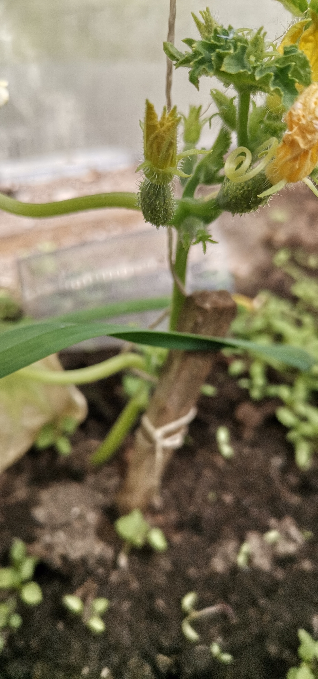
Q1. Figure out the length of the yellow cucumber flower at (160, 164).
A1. 4.9 centimeters

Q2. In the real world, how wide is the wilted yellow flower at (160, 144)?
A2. 1.3 centimeters

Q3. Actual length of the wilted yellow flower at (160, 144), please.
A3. 3.1 centimeters

